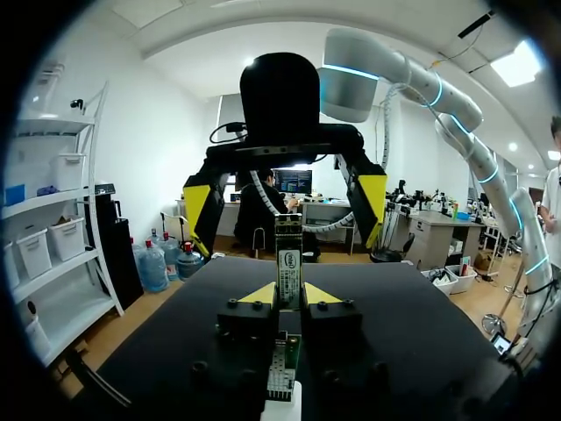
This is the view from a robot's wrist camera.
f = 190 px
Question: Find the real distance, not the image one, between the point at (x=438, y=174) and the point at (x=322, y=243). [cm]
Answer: About 243.9 centimetres apart.

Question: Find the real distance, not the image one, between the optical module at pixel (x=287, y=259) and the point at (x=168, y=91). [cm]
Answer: About 284.3 centimetres apart.

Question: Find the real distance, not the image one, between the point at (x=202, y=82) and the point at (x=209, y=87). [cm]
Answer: About 22.8 centimetres apart.

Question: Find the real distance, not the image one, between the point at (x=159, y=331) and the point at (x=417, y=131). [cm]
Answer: About 358.8 centimetres apart.

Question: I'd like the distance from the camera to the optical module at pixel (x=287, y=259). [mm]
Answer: Approximately 101 millimetres.

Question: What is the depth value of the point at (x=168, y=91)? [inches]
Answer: 66.4 inches.

